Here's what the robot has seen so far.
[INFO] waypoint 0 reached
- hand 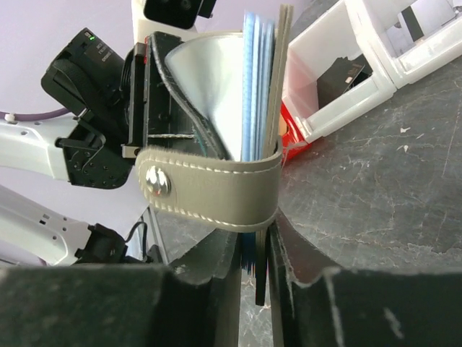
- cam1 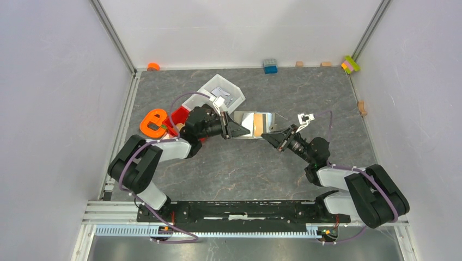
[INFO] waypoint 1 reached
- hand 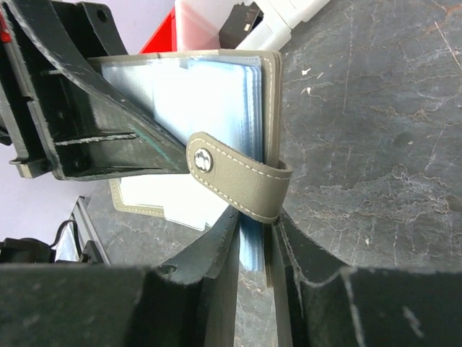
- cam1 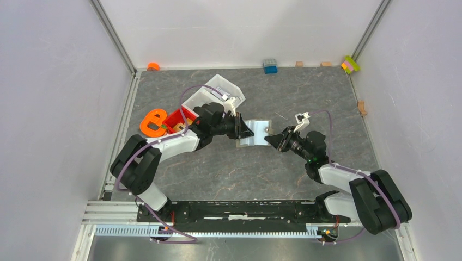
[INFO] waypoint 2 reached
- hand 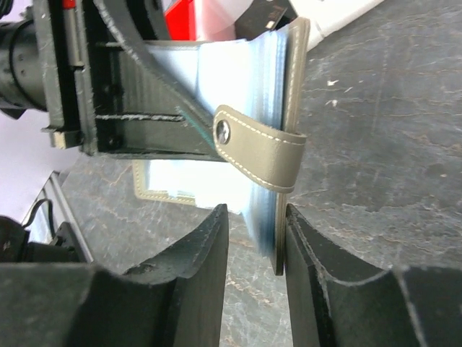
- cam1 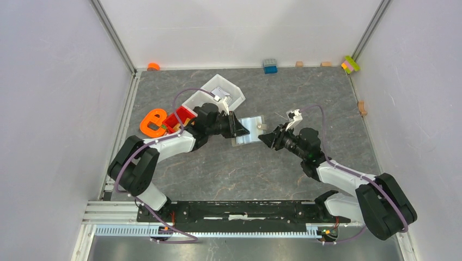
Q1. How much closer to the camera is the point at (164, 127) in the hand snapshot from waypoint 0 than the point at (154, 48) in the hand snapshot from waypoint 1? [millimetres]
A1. 253 mm

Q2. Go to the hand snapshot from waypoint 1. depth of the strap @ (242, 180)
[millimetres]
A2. 113 mm

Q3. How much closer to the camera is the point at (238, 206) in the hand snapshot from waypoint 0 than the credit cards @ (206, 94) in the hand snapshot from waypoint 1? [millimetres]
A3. 41 mm

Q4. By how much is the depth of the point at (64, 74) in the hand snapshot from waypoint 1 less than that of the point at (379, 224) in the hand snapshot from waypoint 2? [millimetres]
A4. 58 mm

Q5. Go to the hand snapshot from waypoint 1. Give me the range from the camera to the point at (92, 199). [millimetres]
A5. 724 mm

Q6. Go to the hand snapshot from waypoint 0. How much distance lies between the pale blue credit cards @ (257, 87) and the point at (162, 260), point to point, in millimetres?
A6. 567 mm

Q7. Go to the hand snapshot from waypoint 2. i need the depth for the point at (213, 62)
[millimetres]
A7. 160 mm

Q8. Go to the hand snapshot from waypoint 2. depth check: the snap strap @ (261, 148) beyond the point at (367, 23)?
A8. Nope

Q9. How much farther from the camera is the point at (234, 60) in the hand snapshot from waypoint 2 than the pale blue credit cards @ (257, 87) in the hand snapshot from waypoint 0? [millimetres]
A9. 53 mm

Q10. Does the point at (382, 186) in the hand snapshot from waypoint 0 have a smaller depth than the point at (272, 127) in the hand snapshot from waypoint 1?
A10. Nope

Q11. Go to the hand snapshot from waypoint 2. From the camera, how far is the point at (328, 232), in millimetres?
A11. 252 mm

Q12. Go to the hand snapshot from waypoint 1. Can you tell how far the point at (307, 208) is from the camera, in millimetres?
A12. 259 mm

